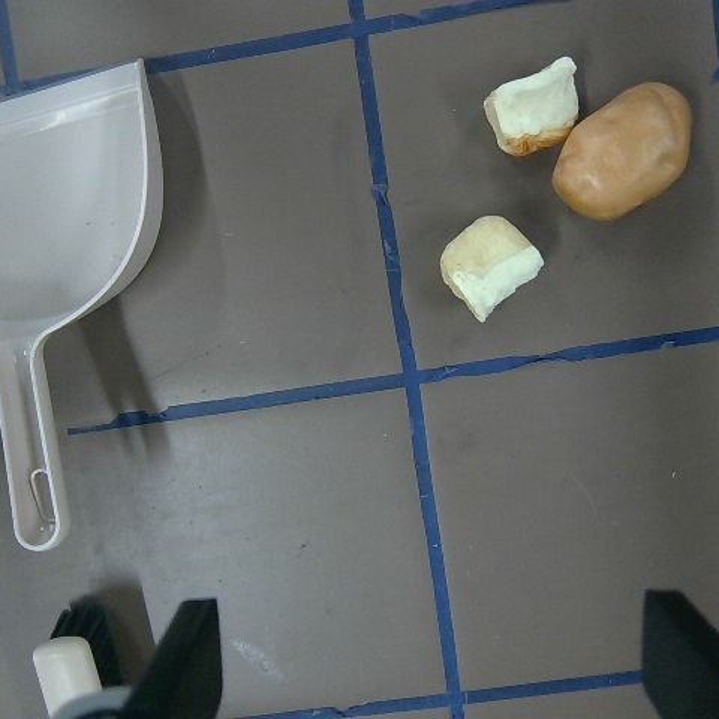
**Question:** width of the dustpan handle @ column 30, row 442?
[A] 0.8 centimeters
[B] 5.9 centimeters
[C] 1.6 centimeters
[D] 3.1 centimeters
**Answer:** [D]

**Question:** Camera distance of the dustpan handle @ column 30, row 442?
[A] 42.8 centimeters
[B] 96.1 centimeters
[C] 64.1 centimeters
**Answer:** [A]

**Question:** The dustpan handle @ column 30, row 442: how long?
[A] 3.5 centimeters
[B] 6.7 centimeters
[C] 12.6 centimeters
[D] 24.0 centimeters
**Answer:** [C]

